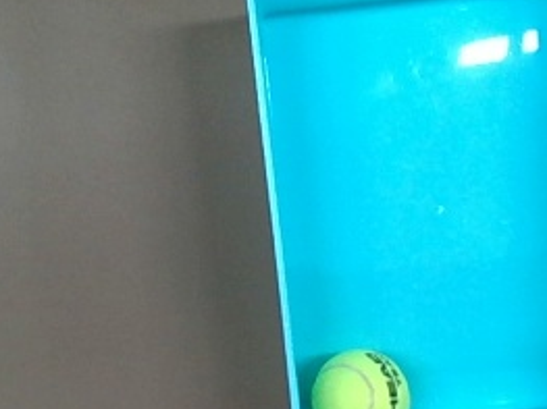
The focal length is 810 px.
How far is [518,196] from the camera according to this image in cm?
57.8

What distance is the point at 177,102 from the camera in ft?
1.85

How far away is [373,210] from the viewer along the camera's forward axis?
1.881ft

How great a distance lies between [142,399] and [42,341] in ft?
0.27

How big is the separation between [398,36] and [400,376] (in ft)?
0.76

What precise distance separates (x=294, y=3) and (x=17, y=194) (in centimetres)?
22.9

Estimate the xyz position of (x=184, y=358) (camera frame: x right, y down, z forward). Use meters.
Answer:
(-0.064, 0.110, 0.567)

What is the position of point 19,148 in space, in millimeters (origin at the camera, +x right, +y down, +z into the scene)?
(-177, -39, 558)

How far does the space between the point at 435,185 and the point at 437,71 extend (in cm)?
7.8

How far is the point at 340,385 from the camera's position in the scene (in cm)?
52.0

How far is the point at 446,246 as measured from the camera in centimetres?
57.6

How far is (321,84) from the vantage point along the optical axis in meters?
0.57

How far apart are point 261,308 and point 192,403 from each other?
0.09 metres

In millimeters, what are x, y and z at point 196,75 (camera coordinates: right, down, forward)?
(-54, -87, 564)

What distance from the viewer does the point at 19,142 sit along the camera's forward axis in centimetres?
55.8

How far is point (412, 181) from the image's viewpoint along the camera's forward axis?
0.57 m

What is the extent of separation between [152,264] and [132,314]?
0.04 metres

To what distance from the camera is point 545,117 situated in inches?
22.78
